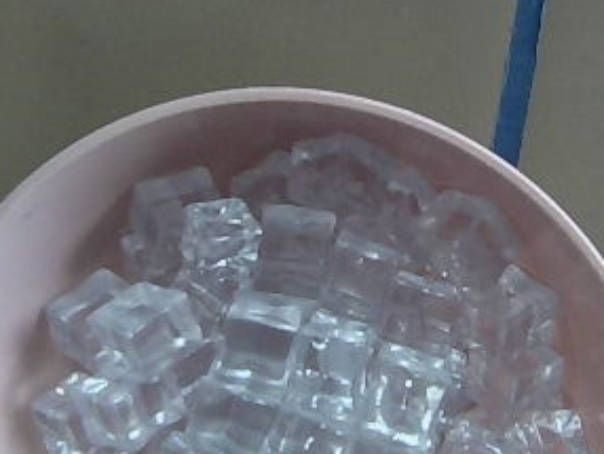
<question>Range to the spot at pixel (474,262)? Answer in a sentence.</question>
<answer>The z-distance from the camera to the spot at pixel (474,262) is 0.298 metres.</answer>
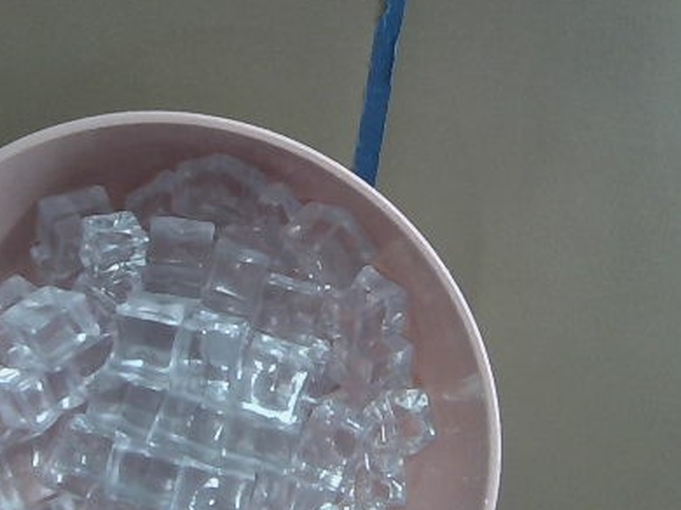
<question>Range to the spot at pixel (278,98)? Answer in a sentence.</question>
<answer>The z-distance from the camera to the spot at pixel (278,98) is 0.327 metres.</answer>
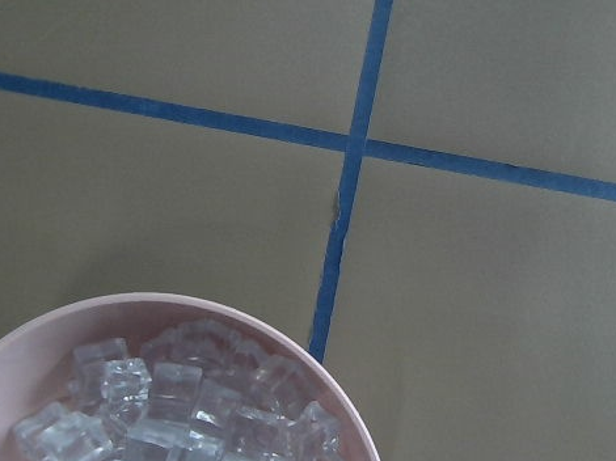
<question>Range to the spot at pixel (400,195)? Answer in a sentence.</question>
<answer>The z-distance from the camera to the spot at pixel (400,195) is 0.347 metres.</answer>
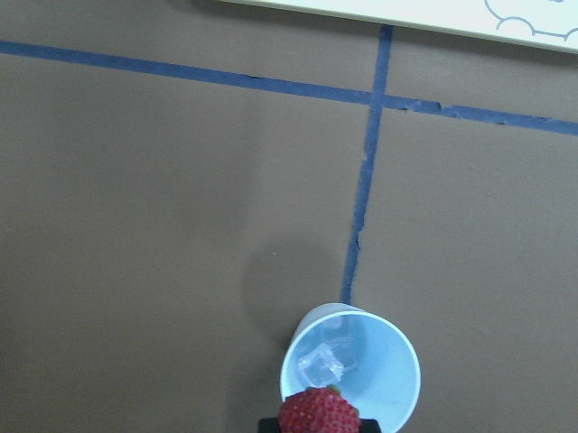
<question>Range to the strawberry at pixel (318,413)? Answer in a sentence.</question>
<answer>The z-distance from the camera to the strawberry at pixel (318,413) is 0.143 metres.</answer>
